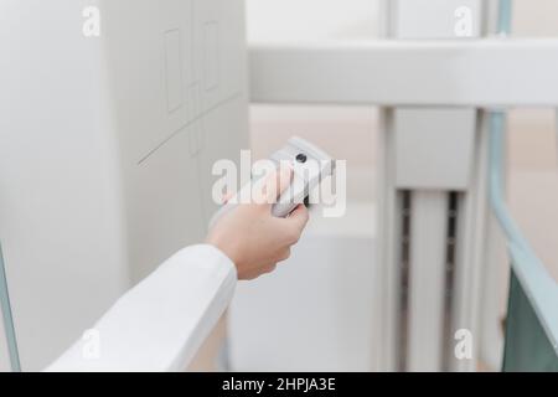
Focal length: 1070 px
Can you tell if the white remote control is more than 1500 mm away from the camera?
No
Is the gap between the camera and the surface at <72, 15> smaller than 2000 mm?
Yes
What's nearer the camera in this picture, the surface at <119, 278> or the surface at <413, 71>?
The surface at <119, 278>
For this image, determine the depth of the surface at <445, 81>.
1529 mm
